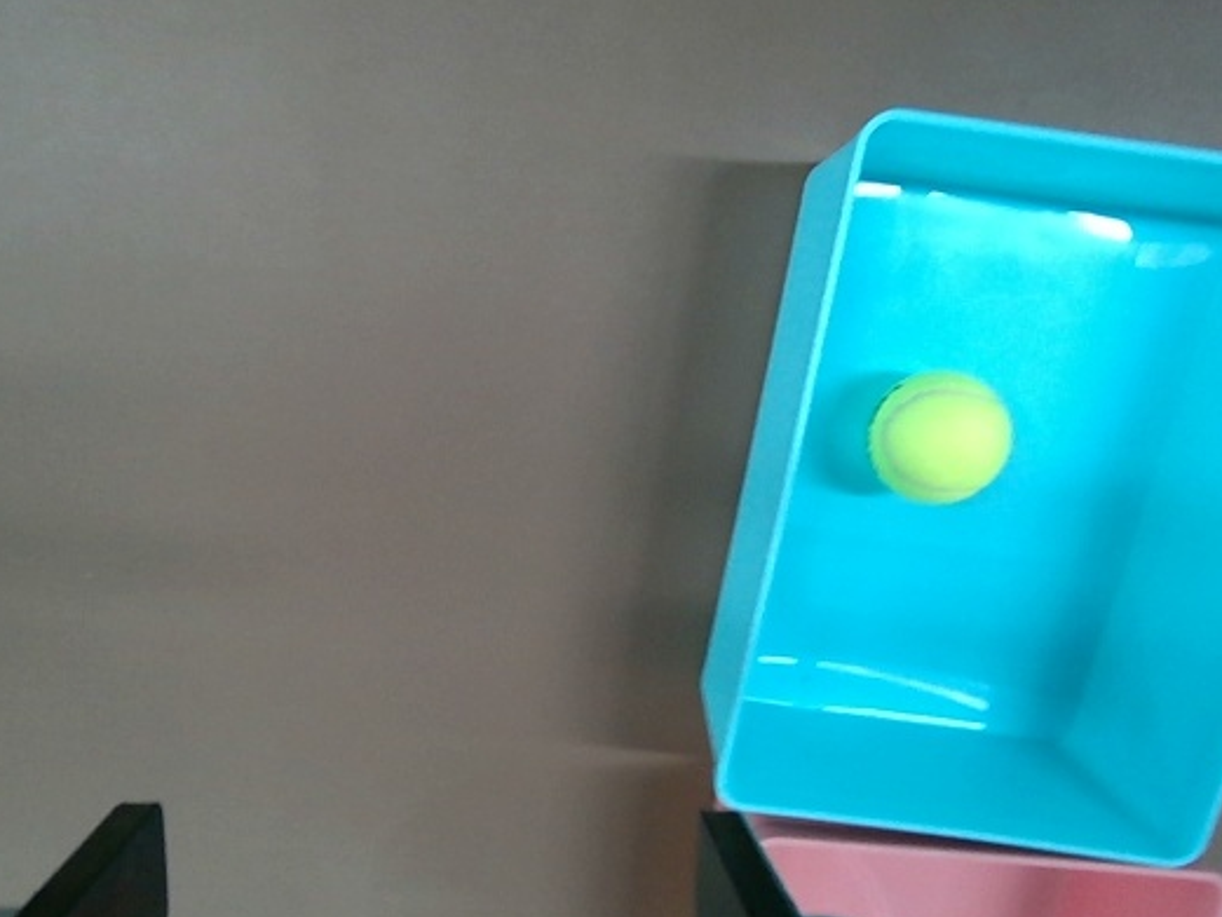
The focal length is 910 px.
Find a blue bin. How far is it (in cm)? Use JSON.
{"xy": [775, 542], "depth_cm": 40.2}
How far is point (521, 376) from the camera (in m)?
0.48
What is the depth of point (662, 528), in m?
0.50
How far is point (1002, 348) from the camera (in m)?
0.47
